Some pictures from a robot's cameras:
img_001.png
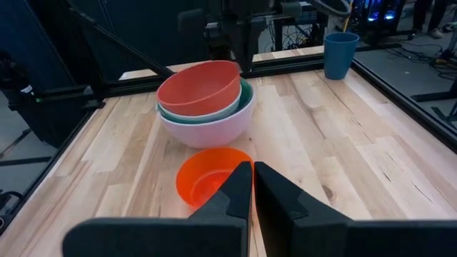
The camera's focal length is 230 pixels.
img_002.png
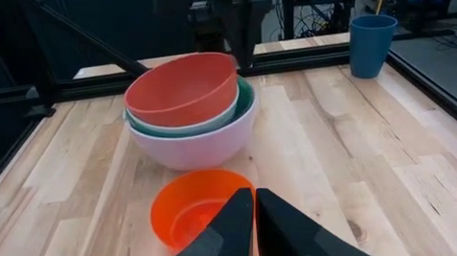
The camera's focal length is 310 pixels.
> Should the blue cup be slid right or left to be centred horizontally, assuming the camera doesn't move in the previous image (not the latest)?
left
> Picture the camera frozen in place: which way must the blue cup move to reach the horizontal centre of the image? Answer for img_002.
left
